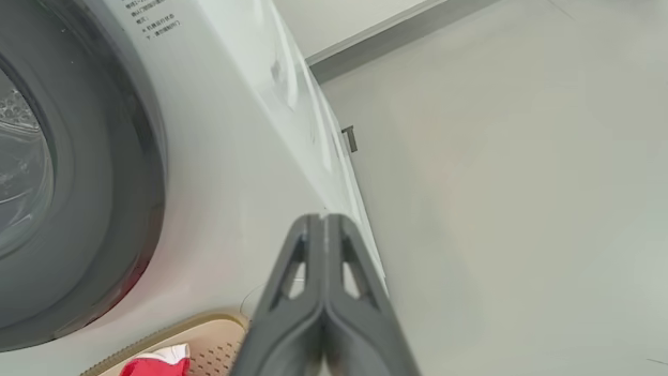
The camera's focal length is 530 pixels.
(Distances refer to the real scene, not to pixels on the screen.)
Tell me how far it is between the point at (x=450, y=16) and the point at (x=339, y=103).

31.0 cm

Tell me how far it is between the point at (x=373, y=63) and the point at (x=558, y=60).

40.4 cm

Tell me how far it is between the point at (x=90, y=183) and the point at (x=600, y=327).

50.7 cm

